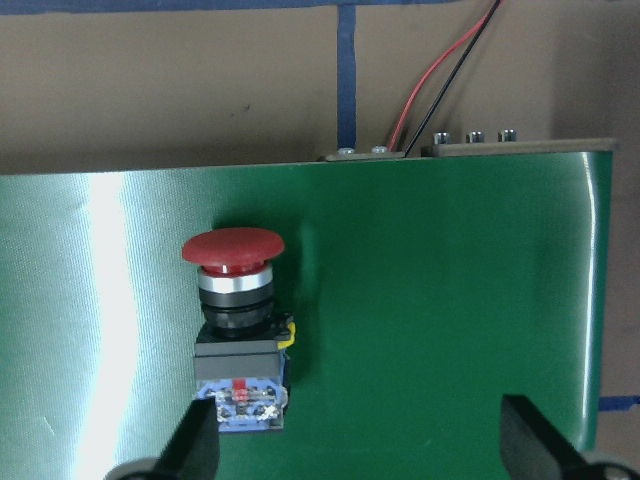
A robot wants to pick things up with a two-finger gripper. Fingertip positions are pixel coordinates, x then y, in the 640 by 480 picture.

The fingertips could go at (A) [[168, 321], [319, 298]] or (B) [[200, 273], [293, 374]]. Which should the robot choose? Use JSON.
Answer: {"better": "A", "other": "too_narrow"}

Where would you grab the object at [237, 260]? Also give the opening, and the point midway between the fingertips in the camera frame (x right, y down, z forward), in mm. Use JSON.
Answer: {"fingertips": [[178, 330], [316, 319]], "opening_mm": 60, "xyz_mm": [-32, 36, 200]}

